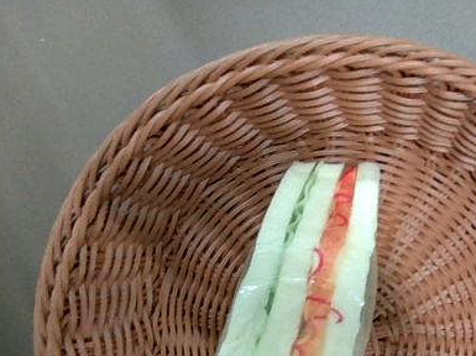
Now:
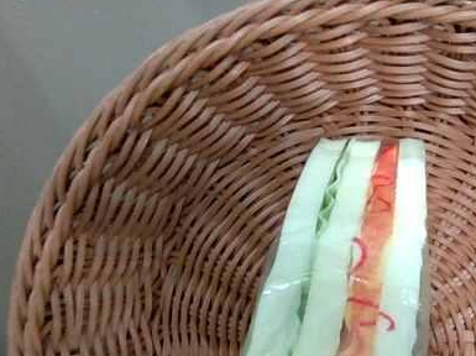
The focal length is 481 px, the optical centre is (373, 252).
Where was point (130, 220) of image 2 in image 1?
[134, 230]
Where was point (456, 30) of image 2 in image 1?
[402, 75]
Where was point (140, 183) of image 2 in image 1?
[142, 199]
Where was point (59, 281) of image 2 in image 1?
[75, 281]
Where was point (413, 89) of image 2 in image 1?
[373, 119]
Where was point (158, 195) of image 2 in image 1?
[158, 209]
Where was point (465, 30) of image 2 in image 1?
[409, 75]
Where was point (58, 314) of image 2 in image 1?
[74, 308]
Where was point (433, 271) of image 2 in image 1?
[390, 273]
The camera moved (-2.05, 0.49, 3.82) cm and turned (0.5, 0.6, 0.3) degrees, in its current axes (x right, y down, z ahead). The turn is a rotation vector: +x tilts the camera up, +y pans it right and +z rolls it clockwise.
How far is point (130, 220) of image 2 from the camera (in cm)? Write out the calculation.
Same point in image 1: (134, 230)
Lens distortion: small
Without the rotation = (134, 230) rotated by (-0.5, -0.6, -0.3) degrees = (128, 235)
Parallax in y = 235 - 220 = 15 px
Pixels from centre = 235 - 252 = -17 px
Depth = (focal length * move down - pixels from centre * move ahead) / parallax = (481 * 0.49 - (-17) * 3.82) / 15 = (235.69 - (-64.94)) / 15 = 300.63 / 15 = 20.0 cm
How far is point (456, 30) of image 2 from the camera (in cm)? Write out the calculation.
Same point in image 1: (402, 75)
Lens distortion: small
Without the rotation = (402, 75) rotated by (-0.5, -0.6, -0.3) degrees = (396, 80)
Parallax in x = 396 - 456 = -60 px
Pixels from centre = 396 - 373 = 23 px
Depth = (focal length * move right - pixels from centre * move ahead) / parallax = (481 * (-2.05) - 23 * 3.82) / (-60) = (-986.05 - 87.86) / (-60) = -1073.91 / (-60) = 17.9 cm
